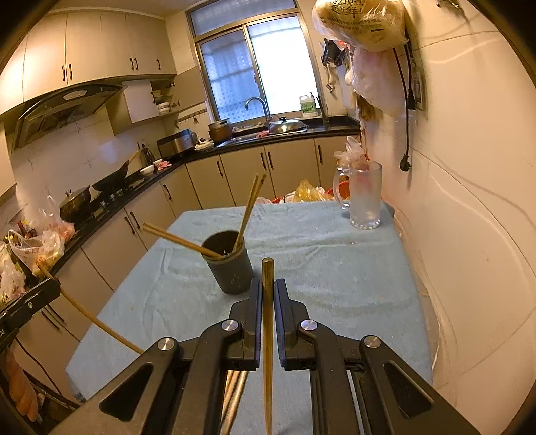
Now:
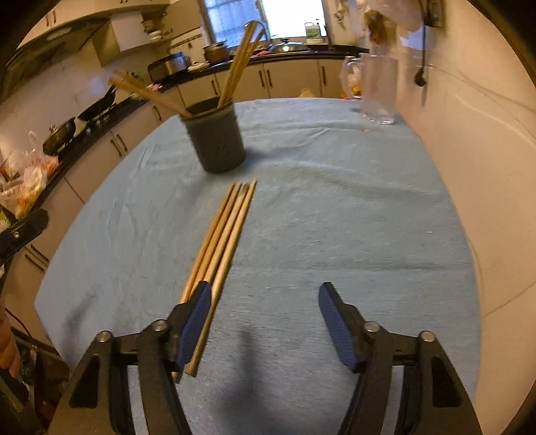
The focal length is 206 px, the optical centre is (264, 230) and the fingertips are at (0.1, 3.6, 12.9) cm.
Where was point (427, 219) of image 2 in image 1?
[393, 325]
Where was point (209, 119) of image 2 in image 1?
[226, 261]
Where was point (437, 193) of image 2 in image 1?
[406, 300]
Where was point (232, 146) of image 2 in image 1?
[244, 275]
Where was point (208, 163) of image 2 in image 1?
[225, 288]
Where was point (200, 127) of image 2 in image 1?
[219, 265]
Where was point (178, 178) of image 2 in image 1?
[201, 293]
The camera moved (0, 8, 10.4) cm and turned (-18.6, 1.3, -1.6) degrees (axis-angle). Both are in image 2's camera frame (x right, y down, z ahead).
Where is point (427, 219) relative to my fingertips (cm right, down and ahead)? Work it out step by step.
Same point in image 1: (393, 325)
Lens distortion: too large to triangulate
Depth by eye ≈ 18.5 cm
Right of the camera ≈ 19.1 cm
Down from the camera ≈ -1.4 cm
From the fingertips = (right, down, depth) - fingertips = (19.1, -1.4, 18.5) - (0.1, 3.6, 12.9) = (19.0, -5.0, 5.6) cm
Would the fingertips close on that exact spot? no
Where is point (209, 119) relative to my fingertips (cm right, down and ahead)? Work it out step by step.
Same point in image 1: (226, 261)
Lens distortion: too large to triangulate
Depth by eye ≈ 22.8 cm
Right of the camera ≈ -7.0 cm
Down from the camera ≈ -14.2 cm
From the fingertips = (right, down, depth) - fingertips = (-7.0, -14.2, 22.8) - (0.1, 3.6, 12.9) = (-7.1, -17.8, 9.9) cm
Would the fingertips close on that exact spot? no
